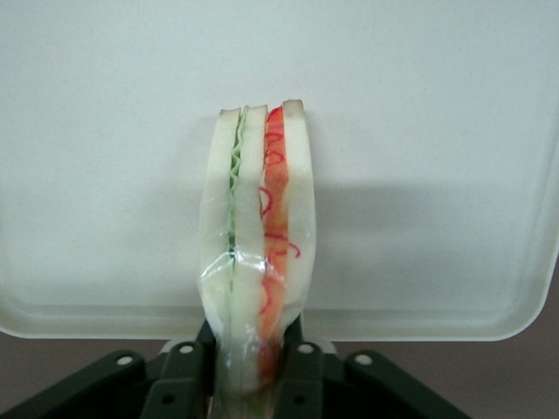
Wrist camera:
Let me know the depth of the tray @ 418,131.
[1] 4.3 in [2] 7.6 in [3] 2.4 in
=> 2
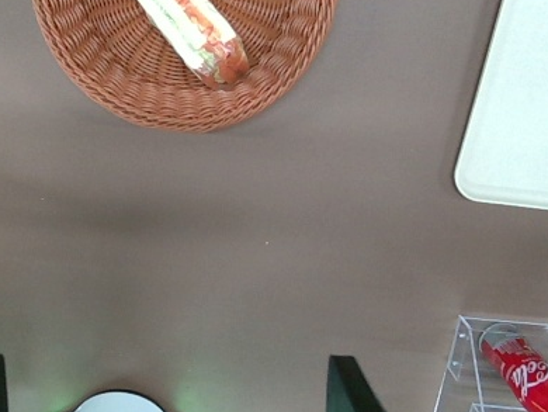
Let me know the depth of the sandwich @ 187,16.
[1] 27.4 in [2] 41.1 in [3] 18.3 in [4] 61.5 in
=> 3
